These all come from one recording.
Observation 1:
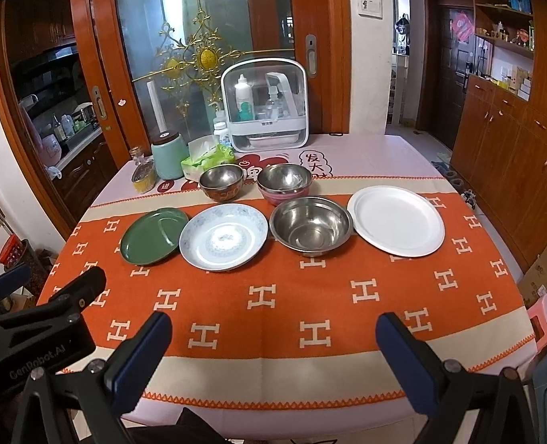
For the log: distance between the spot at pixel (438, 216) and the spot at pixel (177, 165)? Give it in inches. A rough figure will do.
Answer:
28
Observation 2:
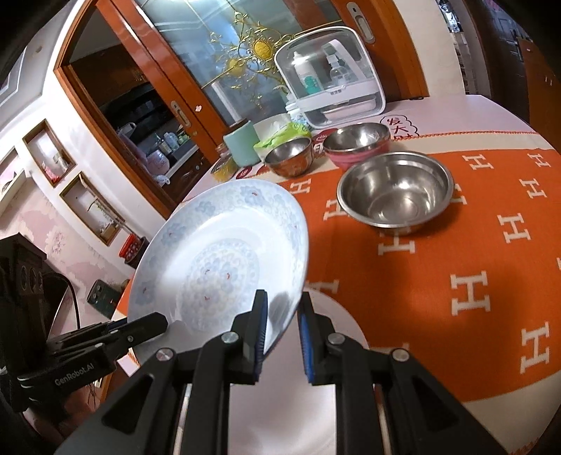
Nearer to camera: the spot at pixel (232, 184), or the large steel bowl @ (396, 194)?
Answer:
spot at pixel (232, 184)
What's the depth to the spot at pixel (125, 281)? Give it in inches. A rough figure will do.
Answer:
55
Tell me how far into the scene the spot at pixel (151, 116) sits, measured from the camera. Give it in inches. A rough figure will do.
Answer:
67
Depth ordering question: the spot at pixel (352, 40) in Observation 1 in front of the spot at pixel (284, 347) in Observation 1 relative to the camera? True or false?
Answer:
False
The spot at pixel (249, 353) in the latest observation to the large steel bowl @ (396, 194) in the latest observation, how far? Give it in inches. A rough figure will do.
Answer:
11
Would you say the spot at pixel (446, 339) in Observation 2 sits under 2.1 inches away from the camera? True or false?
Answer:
False
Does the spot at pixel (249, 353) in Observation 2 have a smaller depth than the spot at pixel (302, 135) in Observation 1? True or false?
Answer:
True
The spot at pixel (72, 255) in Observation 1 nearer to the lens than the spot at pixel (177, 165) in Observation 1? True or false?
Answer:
True
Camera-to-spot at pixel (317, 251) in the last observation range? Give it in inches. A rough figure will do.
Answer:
11
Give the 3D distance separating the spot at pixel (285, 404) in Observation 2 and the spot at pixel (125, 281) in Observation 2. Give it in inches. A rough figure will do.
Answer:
71
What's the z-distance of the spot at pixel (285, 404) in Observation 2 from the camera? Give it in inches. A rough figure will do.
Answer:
6
